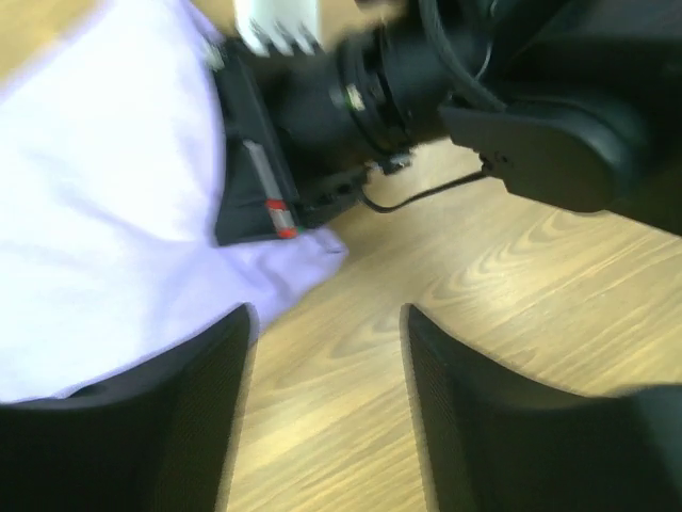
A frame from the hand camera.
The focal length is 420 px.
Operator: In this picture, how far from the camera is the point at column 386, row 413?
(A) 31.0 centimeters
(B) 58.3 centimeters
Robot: A
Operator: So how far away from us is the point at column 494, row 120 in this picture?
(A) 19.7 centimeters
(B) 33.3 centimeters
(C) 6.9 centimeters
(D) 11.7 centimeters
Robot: D
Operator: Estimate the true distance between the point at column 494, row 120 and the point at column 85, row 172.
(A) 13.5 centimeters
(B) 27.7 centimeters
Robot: B
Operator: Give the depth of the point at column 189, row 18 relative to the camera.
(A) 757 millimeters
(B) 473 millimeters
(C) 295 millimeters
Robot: C
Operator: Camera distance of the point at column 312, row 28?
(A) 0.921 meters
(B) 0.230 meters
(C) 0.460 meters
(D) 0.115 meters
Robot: B
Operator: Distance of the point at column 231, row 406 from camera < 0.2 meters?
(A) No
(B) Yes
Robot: B
